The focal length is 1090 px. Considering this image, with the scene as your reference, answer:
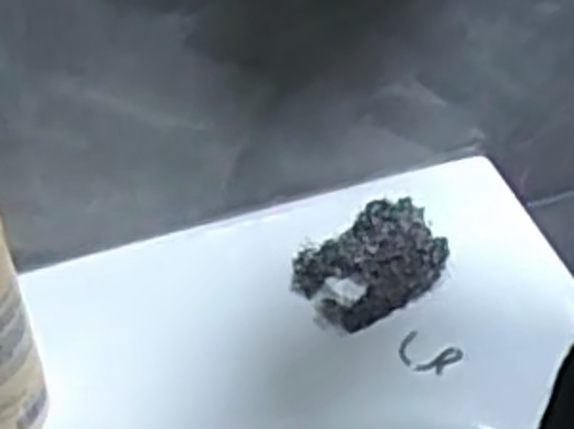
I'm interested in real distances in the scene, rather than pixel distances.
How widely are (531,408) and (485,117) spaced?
18.0cm

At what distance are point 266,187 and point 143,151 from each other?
0.082 metres

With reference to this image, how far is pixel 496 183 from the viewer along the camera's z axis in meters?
0.606

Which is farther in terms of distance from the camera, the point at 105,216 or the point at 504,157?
the point at 504,157

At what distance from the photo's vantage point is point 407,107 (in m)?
0.586

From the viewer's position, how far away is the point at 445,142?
0.626m

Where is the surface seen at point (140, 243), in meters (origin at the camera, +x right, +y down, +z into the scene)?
(-0.078, 0.015, 0.582)

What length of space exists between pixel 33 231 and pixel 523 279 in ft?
0.833

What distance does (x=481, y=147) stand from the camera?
641 mm

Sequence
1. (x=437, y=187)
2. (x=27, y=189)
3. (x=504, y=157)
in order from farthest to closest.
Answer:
(x=504, y=157), (x=437, y=187), (x=27, y=189)

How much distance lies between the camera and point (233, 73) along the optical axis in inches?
20.78

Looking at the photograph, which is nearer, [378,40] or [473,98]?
[378,40]

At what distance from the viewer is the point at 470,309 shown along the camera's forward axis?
21.88 inches

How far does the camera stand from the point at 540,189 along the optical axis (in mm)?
686

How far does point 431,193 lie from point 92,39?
8.13 inches

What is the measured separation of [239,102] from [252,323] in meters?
0.112

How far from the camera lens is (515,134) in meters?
0.641

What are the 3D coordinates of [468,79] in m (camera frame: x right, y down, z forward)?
(0.099, -0.074, 0.591)

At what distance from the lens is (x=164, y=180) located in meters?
0.563

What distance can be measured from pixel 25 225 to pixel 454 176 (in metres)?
0.235

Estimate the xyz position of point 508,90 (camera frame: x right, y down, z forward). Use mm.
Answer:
(125, -70, 609)

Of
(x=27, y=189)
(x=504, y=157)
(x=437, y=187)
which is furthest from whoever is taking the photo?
(x=504, y=157)

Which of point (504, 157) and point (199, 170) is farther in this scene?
point (504, 157)
